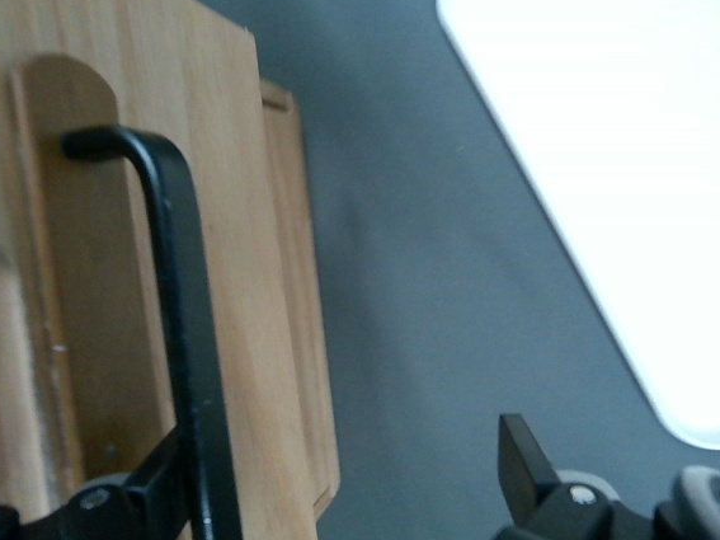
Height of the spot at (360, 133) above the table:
0 inches
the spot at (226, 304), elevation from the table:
8 inches
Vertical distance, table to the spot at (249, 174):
7 inches
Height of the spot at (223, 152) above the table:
8 inches
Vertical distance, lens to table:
14 inches
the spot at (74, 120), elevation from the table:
10 inches
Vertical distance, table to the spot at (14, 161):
11 inches
